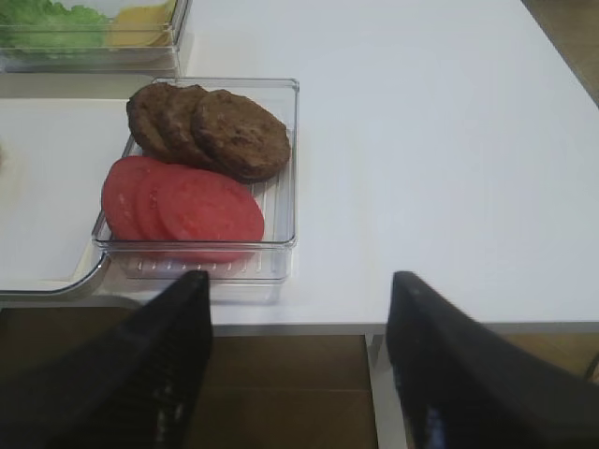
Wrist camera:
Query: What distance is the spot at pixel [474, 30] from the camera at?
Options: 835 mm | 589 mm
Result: 589 mm
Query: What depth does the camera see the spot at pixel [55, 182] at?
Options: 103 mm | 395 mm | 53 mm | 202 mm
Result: 395 mm
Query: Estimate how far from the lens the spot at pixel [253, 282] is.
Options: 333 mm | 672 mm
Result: 333 mm
